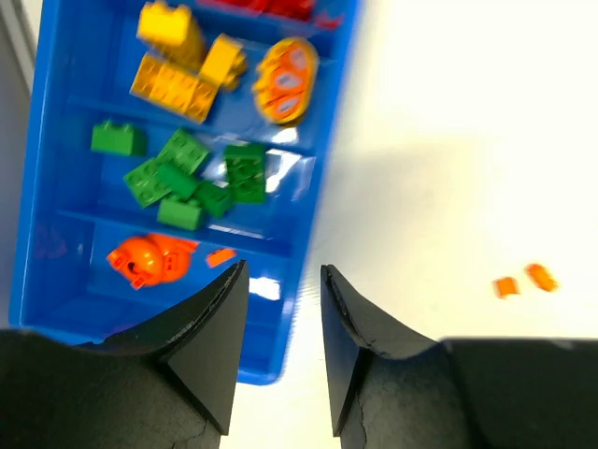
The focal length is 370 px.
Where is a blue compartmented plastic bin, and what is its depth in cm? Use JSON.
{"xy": [79, 210], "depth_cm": 28.4}
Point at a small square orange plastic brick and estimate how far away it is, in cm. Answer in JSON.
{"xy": [505, 285], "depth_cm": 33.8}
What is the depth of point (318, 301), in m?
0.344
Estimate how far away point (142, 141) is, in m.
0.307
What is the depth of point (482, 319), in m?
0.346
